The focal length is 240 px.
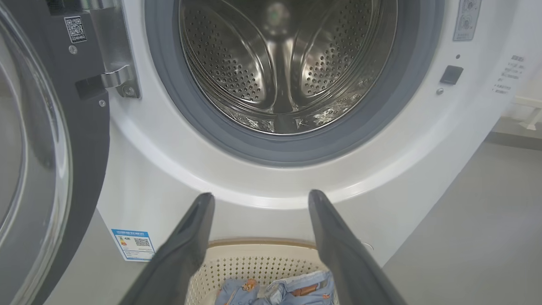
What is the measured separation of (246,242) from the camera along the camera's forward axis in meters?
0.435

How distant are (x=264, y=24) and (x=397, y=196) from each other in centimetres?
43.4

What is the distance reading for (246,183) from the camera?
378mm

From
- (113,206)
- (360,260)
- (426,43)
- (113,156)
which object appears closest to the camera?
(360,260)

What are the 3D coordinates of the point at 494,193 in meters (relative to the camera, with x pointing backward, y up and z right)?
(-0.830, -0.147, 0.795)

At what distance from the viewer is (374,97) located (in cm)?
32.3

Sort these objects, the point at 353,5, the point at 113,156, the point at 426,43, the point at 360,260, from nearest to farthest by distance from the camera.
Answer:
1. the point at 360,260
2. the point at 426,43
3. the point at 113,156
4. the point at 353,5

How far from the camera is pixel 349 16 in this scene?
513mm

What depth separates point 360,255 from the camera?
0.069m

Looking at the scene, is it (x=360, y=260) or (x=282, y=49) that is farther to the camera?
(x=282, y=49)

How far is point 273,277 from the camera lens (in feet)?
1.554

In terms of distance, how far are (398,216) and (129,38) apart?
0.478 metres

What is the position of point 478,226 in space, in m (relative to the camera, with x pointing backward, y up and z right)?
(-0.700, -0.223, 0.622)

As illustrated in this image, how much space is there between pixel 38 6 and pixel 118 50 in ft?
0.268

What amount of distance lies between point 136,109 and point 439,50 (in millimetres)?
361

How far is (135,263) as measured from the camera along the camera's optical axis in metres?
0.500

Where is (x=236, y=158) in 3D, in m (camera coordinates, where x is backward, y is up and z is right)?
(-0.348, -0.009, -0.050)

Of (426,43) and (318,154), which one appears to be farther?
(318,154)

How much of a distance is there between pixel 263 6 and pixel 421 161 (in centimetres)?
42.2

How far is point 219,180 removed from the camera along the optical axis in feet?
1.208

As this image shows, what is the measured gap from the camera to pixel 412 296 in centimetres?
51.1

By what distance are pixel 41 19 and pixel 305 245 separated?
1.489 feet

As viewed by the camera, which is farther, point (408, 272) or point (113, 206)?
point (408, 272)
